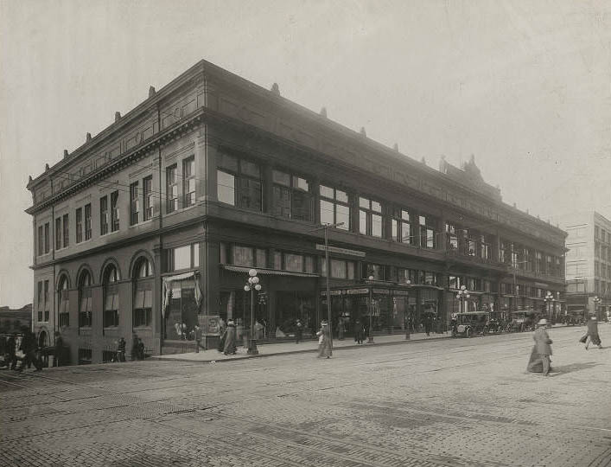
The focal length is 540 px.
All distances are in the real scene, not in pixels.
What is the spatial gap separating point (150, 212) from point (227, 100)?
8.87 metres

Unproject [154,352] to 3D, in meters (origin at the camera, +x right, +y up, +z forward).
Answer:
(-9.02, -7.09, 31.95)

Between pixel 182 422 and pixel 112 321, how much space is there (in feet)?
98.7

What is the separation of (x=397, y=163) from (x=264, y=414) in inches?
1448

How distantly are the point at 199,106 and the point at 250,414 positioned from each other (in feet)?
72.3

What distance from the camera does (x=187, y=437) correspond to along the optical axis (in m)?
8.46

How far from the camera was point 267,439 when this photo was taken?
824 centimetres

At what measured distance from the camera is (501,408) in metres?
10.6

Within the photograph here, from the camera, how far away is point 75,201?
140 feet

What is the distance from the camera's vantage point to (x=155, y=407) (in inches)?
438

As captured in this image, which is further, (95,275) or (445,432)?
(95,275)

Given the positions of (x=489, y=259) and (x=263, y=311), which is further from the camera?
(x=489, y=259)

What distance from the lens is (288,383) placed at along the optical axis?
47.7 ft

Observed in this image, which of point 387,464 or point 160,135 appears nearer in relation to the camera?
point 387,464

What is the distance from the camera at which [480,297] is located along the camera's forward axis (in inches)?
2233

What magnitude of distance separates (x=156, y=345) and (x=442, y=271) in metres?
28.7

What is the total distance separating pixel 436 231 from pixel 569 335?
14633 mm

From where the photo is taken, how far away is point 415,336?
40.0 metres

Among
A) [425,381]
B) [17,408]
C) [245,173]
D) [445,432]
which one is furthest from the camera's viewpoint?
[245,173]

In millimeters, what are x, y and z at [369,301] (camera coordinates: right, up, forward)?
(4178, -4432, 35000)

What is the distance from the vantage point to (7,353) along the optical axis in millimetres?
21391

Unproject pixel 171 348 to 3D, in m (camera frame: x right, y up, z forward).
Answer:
(-7.62, -6.52, 30.48)

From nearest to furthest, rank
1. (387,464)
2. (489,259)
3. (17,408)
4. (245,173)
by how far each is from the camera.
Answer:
(387,464) → (17,408) → (245,173) → (489,259)
